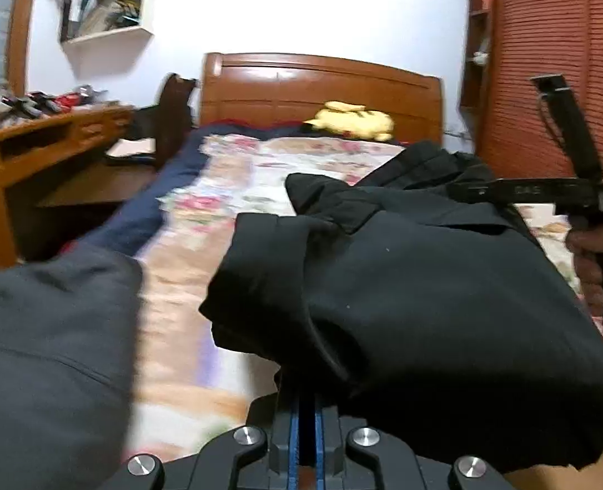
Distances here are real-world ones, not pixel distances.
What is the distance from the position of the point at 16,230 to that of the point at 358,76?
5.944ft

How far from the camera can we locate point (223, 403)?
0.250 m

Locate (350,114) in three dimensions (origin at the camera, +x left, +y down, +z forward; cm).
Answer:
(-24.6, -68.1, 169.4)

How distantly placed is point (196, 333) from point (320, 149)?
1280 millimetres

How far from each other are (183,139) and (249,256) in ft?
4.909

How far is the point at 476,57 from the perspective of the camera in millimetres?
1609

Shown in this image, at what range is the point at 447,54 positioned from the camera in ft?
5.994

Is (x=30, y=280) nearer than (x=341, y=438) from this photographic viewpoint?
No

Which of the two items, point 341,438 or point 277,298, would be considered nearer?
point 341,438

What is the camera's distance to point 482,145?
1.667 meters

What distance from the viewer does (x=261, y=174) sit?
1034mm

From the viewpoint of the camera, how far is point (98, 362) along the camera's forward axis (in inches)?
8.42

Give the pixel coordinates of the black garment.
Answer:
(427, 301)

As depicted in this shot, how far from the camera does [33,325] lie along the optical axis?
0.204 m

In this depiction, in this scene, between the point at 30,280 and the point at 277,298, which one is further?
the point at 30,280

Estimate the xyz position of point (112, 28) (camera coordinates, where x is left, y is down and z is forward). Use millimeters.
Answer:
(1017, -1218, 1398)

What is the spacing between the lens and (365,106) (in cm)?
183.0

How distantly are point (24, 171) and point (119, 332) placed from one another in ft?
3.240
